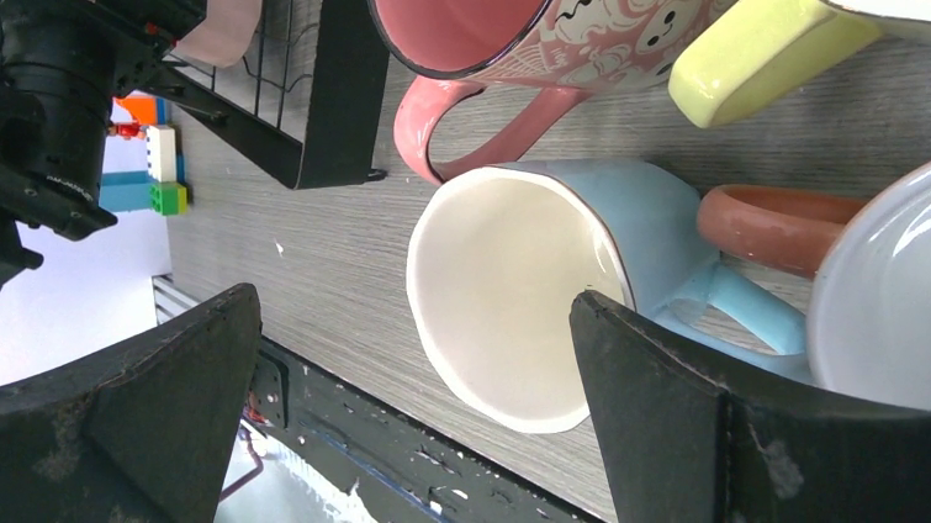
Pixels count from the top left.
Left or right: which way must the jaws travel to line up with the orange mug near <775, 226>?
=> Looks like right.
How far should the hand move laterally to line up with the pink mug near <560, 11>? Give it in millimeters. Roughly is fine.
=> Should be 38 millimeters to the right.
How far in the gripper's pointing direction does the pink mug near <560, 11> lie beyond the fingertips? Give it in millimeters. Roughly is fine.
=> Approx. 48 millimeters.
